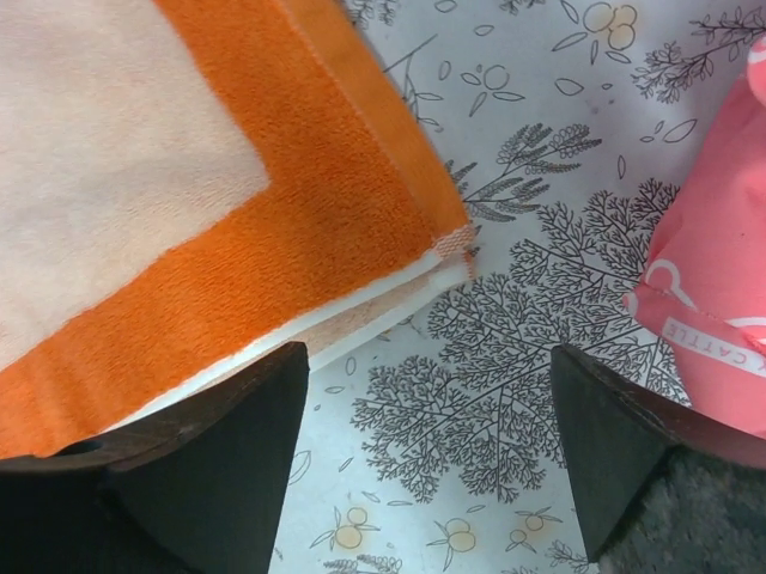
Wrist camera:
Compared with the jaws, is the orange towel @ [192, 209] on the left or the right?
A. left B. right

A

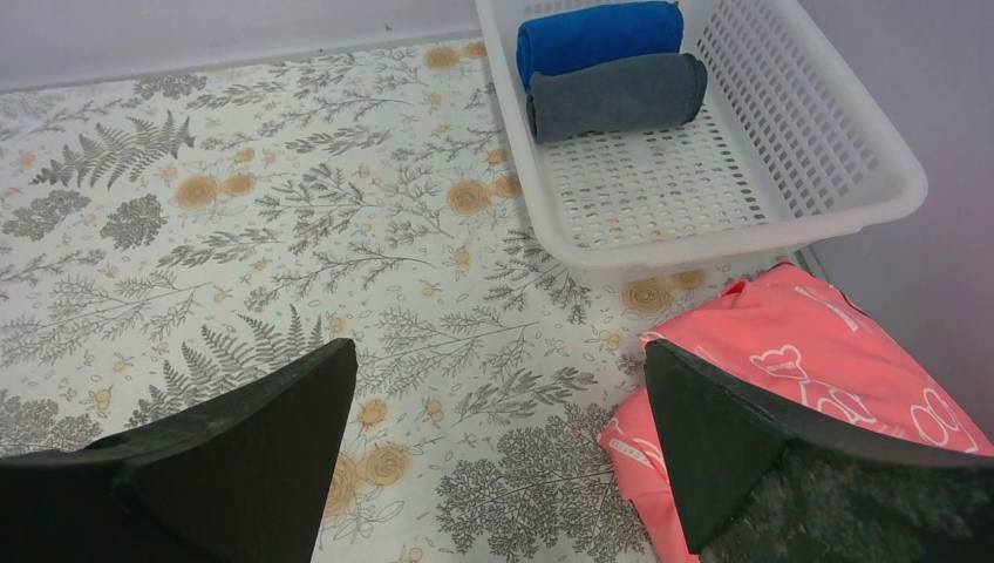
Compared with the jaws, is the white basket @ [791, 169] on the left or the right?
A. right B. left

A

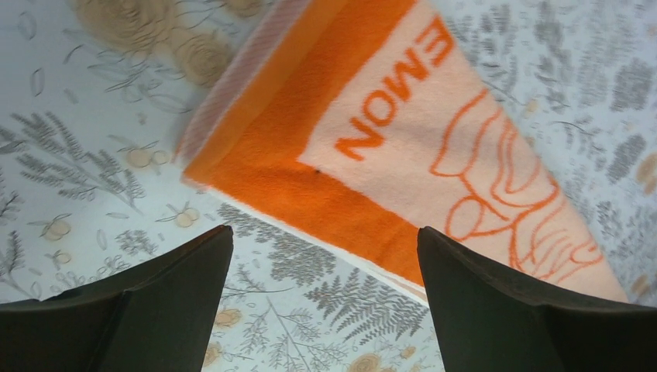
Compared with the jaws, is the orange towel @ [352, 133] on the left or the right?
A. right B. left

A

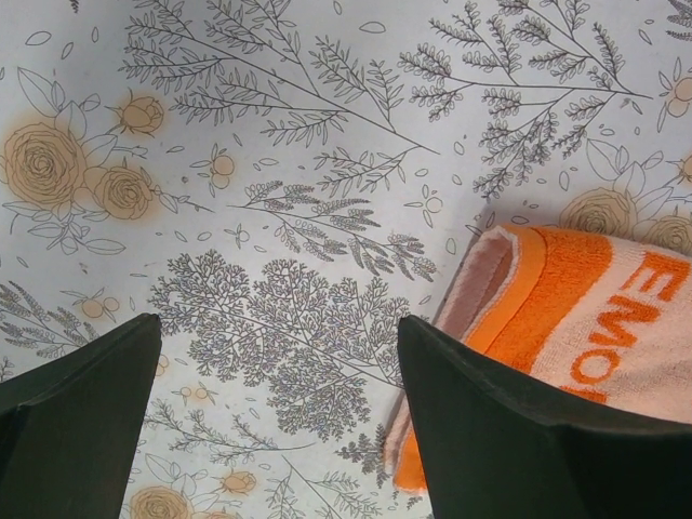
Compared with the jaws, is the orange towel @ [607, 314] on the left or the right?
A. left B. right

B

